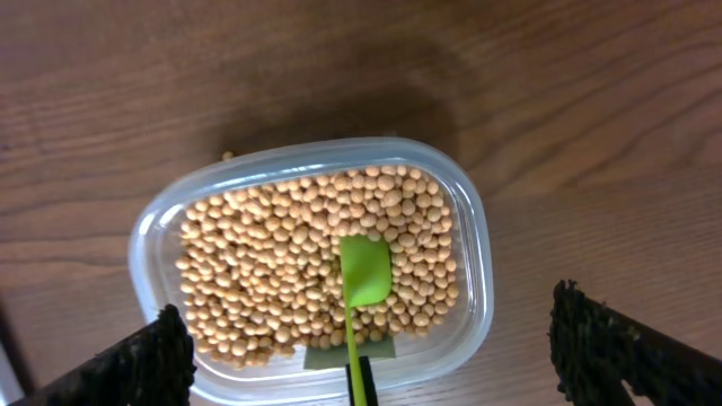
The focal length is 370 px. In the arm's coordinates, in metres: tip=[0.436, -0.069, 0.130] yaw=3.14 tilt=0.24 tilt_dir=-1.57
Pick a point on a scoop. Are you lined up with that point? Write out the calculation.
Scoop: pixel (364, 253)
Where the gripper would land: (358, 239)
Error right in the image: about 0.003 m
Error up in the image: about -0.006 m
Image right, in the arm's axes = (cos(yaw), sin(yaw)) = (cos(3.14), sin(3.14)) = (-1.000, 0.002)
Image up, in the arm's axes = (-sin(yaw), cos(yaw)) = (-0.002, -1.000)
Move = error right * image right + error up * image up = 0.003 * (-1.000, 0.002) + (-0.006) * (-0.002, -1.000) = (-0.003, 0.006) m
Target = tip + move = (0.436, -0.069) + (-0.003, 0.006) = (0.433, -0.063) m
Distance to move = sqrt((-0.003)^2 + 0.006^2) = 0.007 m
Lined up (within 0.02 m)? 0.007 < 0.02, so yes
